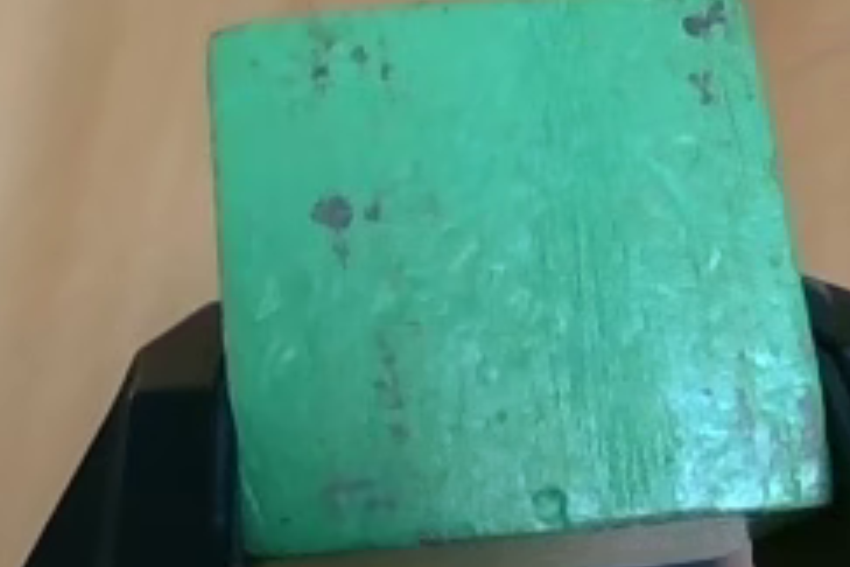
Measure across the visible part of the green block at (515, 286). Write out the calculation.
True span: about 4.3 cm
Edge pixels: (225, 316), (792, 258)
Apparent span = sqrt((792 - 225)^2 + (316 - 258)^2) = 570 px
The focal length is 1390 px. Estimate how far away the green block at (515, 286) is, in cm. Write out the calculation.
Distance from the camera = focal length * true span / apparent span = 1390 * 4.3 / 570 = 10.5 cm
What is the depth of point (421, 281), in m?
0.11
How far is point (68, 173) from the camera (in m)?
0.25
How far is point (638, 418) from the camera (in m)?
0.10
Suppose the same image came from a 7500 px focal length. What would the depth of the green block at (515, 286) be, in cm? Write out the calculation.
Distance from the camera = focal length * true span / apparent span = 7500 * 4.3 / 570 = 56.6 cm
